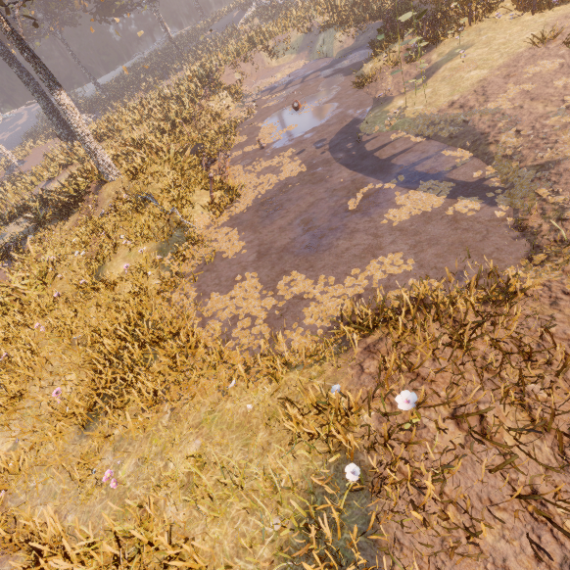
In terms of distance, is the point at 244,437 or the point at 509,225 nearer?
the point at 244,437

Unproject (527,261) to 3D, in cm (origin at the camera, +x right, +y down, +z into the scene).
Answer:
(385, -38, 507)

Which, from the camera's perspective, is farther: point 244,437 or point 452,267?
point 452,267

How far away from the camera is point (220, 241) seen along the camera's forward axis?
9.38 m

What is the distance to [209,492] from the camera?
3732mm

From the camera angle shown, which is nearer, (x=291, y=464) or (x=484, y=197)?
(x=291, y=464)

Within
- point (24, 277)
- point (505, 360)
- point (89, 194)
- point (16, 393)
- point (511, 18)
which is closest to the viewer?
point (505, 360)

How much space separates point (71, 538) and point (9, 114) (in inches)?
4212

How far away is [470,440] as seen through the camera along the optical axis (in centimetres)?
327

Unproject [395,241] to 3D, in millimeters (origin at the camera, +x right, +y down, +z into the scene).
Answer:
(2288, -901, 6597)

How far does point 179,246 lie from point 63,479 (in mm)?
6510

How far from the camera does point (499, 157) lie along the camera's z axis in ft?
23.0

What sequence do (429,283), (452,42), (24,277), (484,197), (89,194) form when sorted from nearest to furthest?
(429,283), (484,197), (24,277), (452,42), (89,194)

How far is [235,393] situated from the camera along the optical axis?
16.8ft

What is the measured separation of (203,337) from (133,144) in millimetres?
15082

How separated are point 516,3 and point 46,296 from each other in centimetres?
1946

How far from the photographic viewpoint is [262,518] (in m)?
3.36

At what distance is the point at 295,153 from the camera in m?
12.1

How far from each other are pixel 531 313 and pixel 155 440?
19.4 ft

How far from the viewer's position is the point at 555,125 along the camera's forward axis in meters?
6.54

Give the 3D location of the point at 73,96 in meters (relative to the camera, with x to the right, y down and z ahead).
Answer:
(-42.18, -37.56, 62.45)

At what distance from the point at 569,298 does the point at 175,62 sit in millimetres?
54826

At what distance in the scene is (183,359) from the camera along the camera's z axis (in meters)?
6.13
